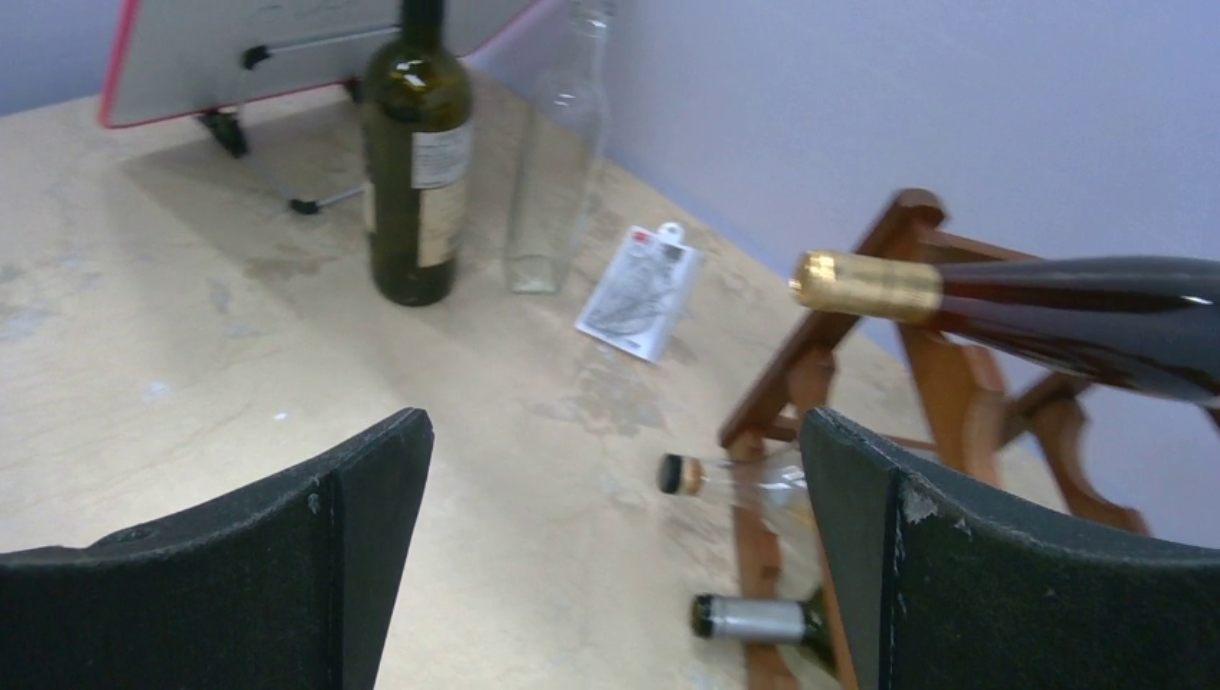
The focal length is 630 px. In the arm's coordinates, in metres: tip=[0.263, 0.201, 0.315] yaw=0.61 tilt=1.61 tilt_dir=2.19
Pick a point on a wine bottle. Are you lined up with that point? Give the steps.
Wine bottle: at (417, 107)
Going straight down, the gripper lands: below the image
Error right in the image: about -0.105 m
Error up in the image: about 0.298 m
Image right, in the arm's axes = (cos(yaw), sin(yaw)) = (cos(0.61), sin(0.61)) = (0.820, 0.573)
Image up, in the arm's axes = (-sin(yaw), cos(yaw)) = (-0.573, 0.820)
Move = error right * image right + error up * image up = -0.105 * (0.820, 0.573) + 0.298 * (-0.573, 0.820) = (-0.257, 0.184) m
Target = tip + move = (0.263, 0.201) + (-0.257, 0.184) = (0.006, 0.385) m
Length of the move = sqrt((-0.257)^2 + 0.184^2) = 0.316 m
Lined up (within 0.02 m)? 0.316 >= 0.02, so no
